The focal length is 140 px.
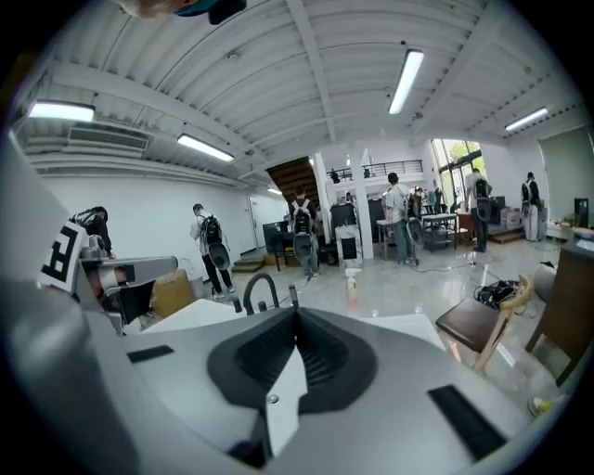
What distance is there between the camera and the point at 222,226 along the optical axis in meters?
3.626

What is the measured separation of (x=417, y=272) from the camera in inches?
72.60

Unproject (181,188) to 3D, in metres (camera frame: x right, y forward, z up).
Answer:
(-2.647, 2.497, 1.085)

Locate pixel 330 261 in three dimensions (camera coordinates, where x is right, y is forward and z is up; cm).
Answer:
(70.5, 303.1, -54.0)

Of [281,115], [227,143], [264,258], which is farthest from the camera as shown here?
[264,258]

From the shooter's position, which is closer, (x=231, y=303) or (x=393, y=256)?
(x=231, y=303)

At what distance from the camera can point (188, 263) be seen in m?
2.411

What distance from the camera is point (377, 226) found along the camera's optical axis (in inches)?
119.64

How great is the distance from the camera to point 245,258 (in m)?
4.149

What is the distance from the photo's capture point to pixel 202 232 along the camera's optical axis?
196.2 centimetres

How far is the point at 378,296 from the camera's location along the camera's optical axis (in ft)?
5.157

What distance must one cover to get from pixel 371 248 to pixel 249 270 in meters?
2.976

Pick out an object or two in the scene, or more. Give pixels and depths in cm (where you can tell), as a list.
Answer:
- faucet [273, 288]: 61.5 cm
- bottle [351, 288]

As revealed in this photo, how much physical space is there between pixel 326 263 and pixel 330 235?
75.8 centimetres

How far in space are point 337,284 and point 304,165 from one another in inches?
124.87

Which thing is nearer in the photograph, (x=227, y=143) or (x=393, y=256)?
(x=227, y=143)

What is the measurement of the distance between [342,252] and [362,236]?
655 millimetres

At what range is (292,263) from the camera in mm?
3449
